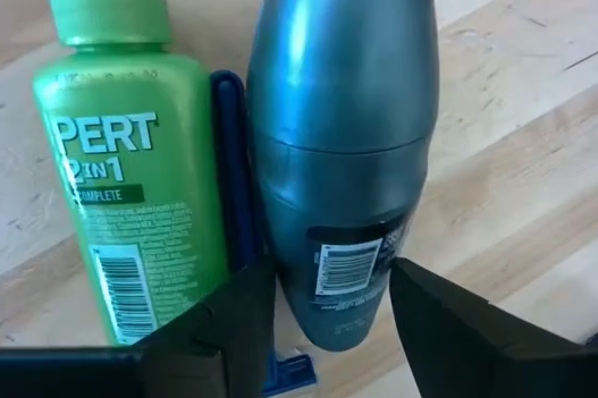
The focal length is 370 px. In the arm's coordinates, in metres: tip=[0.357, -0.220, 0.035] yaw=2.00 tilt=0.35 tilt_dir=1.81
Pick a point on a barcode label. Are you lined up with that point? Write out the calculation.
Barcode label: at (344, 267)
Where the gripper would land: (333, 271)
Offset right in the image ≈ -0.002 m
Offset up in the image ≈ 0.008 m
Image right, in the arm's axes = (cos(yaw), sin(yaw)) = (cos(2.00), sin(2.00)) = (-0.416, 0.909)
Image up, in the arm's axes = (-sin(yaw), cos(yaw)) = (-0.909, -0.416)
Move = offset right × image right + offset up × image up = -0.002 × (-0.416, 0.909) + 0.008 × (-0.909, -0.416) = (-0.006, -0.005) m
New position = tip + move = (0.357, -0.220) + (-0.006, -0.005) = (0.351, -0.225) m
Distance to move = √((-0.006)² + (-0.005)²) = 0.008 m
Lined up (within 0.02 m)? 0.008 < 0.02, so yes
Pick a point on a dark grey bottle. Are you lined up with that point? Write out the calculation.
Dark grey bottle: at (338, 170)
Where the gripper would land: (333, 271)
Offset right in the image ≈ -0.006 m
Offset up in the image ≈ 0.036 m
Image right, in the arm's axes = (cos(yaw), sin(yaw)) = (cos(2.00), sin(2.00)) = (-0.416, 0.909)
Image up, in the arm's axes = (-sin(yaw), cos(yaw)) = (-0.909, -0.416)
Move = offset right × image right + offset up × image up = -0.006 × (-0.416, 0.909) + 0.036 × (-0.909, -0.416) = (-0.030, -0.020) m
New position = tip + move = (0.357, -0.220) + (-0.030, -0.020) = (0.327, -0.240) m
Distance to move = √((-0.030)² + (-0.020)²) = 0.036 m
Lined up (within 0.02 m)? 0.036 ≥ 0.02, so no
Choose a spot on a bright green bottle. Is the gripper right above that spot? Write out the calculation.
Bright green bottle: at (127, 170)
Where the gripper would land: (333, 271)
Offset right in the image ≈ -0.050 m
Offset up in the image ≈ 0.036 m
Image right, in the arm's axes = (cos(yaw), sin(yaw)) = (cos(2.00), sin(2.00)) = (-0.416, 0.909)
Image up, in the arm's axes = (-sin(yaw), cos(yaw)) = (-0.909, -0.416)
Move = offset right × image right + offset up × image up = -0.050 × (-0.416, 0.909) + 0.036 × (-0.909, -0.416) = (-0.012, -0.060) m
New position = tip + move = (0.357, -0.220) + (-0.012, -0.060) = (0.345, -0.280) m
Distance to move = √((-0.012)² + (-0.060)²) = 0.061 m
Lined up (within 0.02 m)? 0.061 ≥ 0.02, so no
